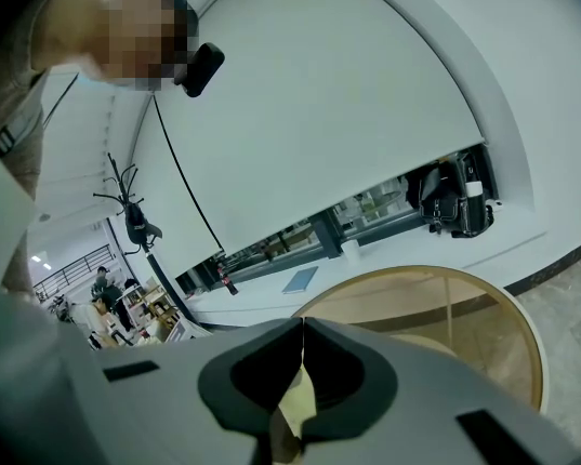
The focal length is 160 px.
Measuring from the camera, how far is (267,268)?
1.31 meters

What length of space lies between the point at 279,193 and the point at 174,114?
1221 mm

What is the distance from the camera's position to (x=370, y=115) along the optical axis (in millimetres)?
560

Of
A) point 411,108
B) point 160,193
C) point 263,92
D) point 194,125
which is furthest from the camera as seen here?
point 160,193

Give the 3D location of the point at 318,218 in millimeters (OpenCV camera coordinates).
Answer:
(155, -76, 893)

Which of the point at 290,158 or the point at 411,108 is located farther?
the point at 290,158

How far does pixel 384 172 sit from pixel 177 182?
1.58 meters

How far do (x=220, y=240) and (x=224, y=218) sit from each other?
0.22 m

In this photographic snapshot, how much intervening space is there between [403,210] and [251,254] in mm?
2309

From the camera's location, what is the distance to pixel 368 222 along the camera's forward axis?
1029 mm

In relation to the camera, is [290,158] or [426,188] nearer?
[426,188]

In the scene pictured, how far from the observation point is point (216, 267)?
203.6cm

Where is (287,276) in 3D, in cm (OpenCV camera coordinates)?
(-2.4, 29.1, 106.3)

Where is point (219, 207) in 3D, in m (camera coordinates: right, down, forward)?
(-0.522, -0.188, 1.157)

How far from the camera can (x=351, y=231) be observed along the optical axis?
1.03 metres

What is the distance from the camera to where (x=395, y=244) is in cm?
68.3

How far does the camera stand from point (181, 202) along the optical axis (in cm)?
138.3

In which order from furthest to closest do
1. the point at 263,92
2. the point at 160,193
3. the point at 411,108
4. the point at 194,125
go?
the point at 160,193 > the point at 194,125 > the point at 263,92 > the point at 411,108

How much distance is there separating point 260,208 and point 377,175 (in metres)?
0.66

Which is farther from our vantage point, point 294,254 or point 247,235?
point 294,254

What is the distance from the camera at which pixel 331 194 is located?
760 millimetres

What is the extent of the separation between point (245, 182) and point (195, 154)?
541 millimetres

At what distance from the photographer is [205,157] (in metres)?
1.06
